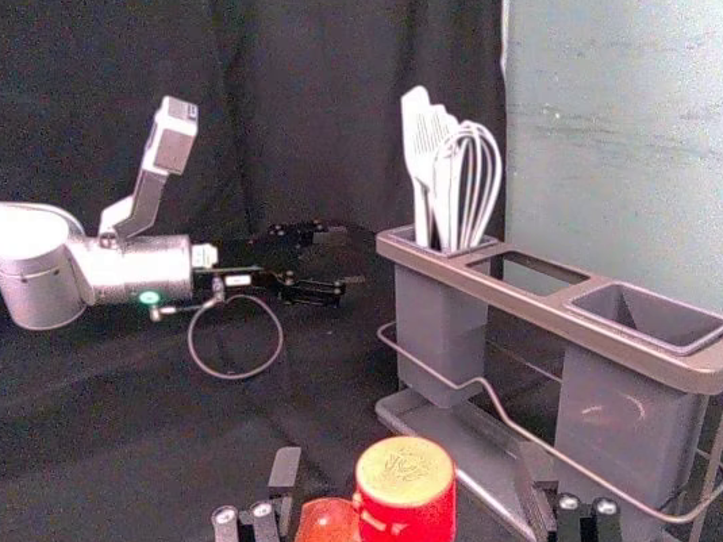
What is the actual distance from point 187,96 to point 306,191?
24.8 centimetres

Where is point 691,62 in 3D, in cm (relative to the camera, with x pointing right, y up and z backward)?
(43.9, 27.7, -68.9)

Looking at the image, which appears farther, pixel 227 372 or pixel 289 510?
pixel 227 372

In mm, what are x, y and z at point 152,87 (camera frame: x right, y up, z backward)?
(-307, 270, -781)

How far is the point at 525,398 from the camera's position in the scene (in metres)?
0.473

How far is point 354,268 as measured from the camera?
76.9 cm

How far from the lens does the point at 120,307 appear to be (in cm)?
67.7

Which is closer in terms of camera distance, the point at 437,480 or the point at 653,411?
the point at 437,480

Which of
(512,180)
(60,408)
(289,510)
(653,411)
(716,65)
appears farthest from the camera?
(512,180)

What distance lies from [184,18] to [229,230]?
0.327 meters

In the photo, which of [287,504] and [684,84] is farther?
[684,84]

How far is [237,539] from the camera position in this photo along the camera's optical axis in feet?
0.412

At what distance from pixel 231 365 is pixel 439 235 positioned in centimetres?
27.7

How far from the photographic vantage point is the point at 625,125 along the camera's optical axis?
78.7 cm

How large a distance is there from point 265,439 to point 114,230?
0.207 meters

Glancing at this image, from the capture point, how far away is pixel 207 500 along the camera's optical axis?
378 mm

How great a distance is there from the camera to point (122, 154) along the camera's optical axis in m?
0.794

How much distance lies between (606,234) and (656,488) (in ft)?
2.244

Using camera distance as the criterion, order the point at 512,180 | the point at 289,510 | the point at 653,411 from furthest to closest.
the point at 512,180, the point at 653,411, the point at 289,510

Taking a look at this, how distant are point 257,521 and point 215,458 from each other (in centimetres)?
31.3

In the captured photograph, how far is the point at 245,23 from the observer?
816mm

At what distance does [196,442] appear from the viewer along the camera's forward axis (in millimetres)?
434

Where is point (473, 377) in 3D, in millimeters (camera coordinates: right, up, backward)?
(83, -79, -393)
